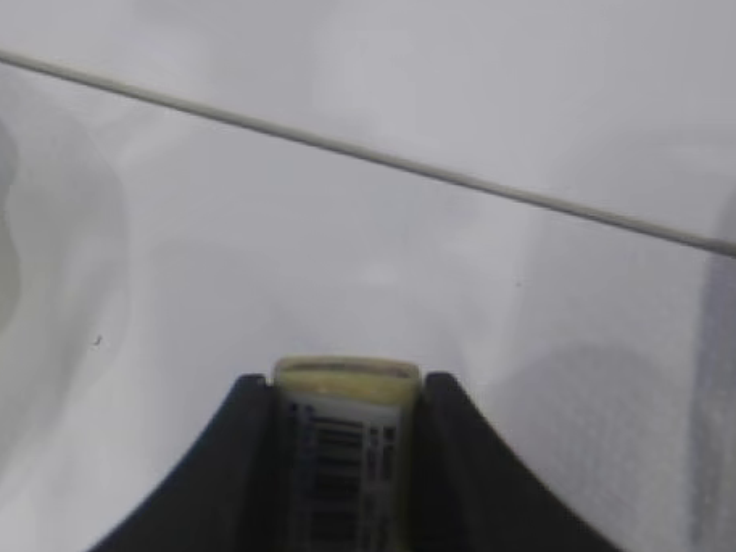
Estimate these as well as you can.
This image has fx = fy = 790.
Could you estimate how far the eraser at x=345, y=480 is from the camera? Reply in plain English.

It's about 0.112 m away.

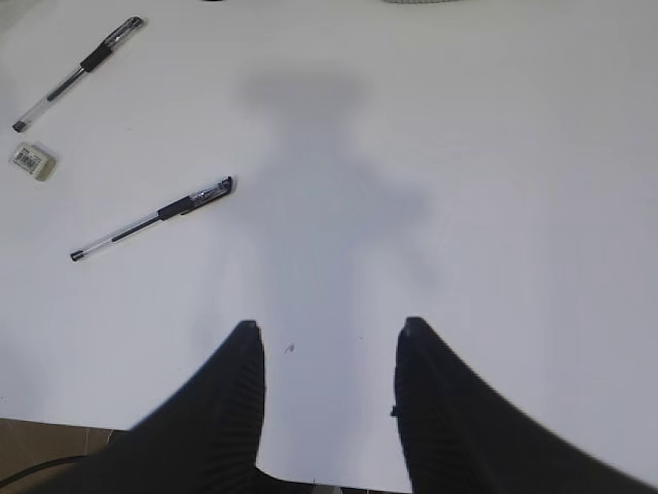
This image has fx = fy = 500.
Could you estimate how far the eraser at x=32, y=161 is from the camera? Reply in plain English.

It's about 0.445 m away.

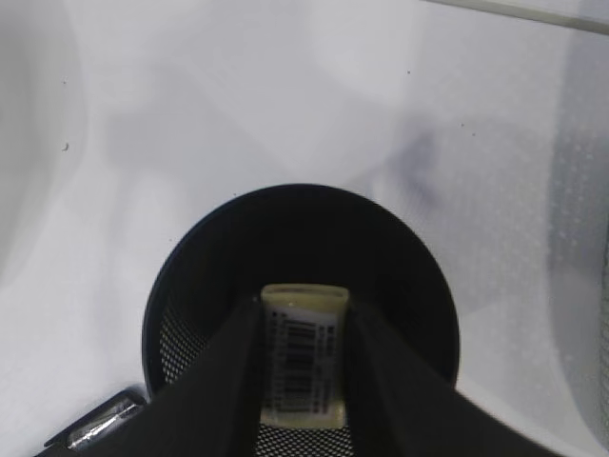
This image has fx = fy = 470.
Could you estimate how far the eraser at x=303, y=357 is from the camera? Reply in plain English.

It's about 0.108 m away.

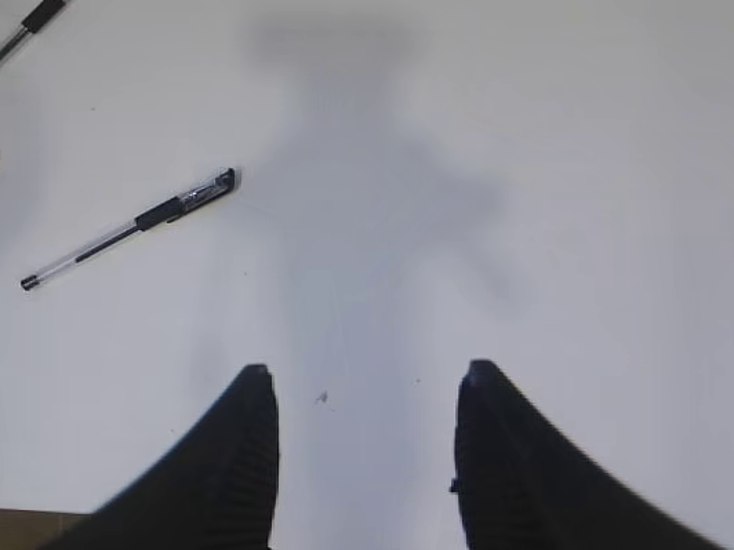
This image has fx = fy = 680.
Could you estimate how far point x=124, y=26 is from the camera? Reply in plain English.

It's about 0.444 m away.

